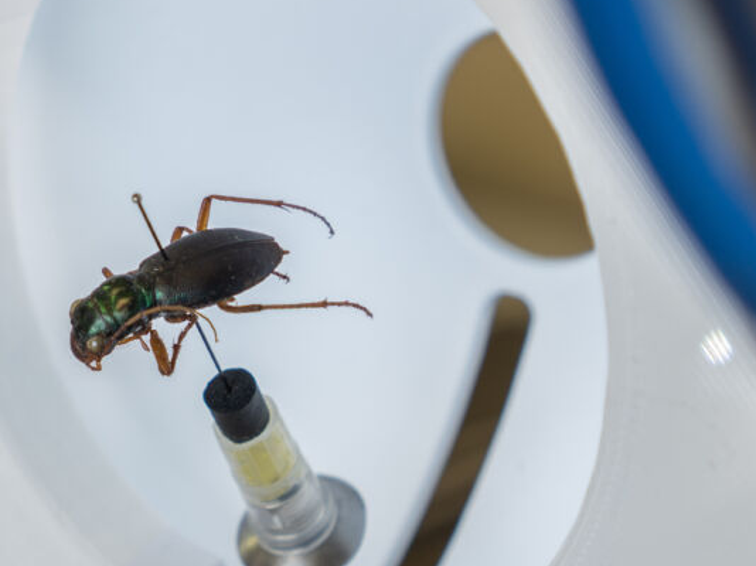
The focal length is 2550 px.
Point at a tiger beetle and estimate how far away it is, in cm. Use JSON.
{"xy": [184, 286], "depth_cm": 21.4}
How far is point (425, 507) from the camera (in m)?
0.24
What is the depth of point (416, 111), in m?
0.24
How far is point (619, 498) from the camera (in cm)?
18.0
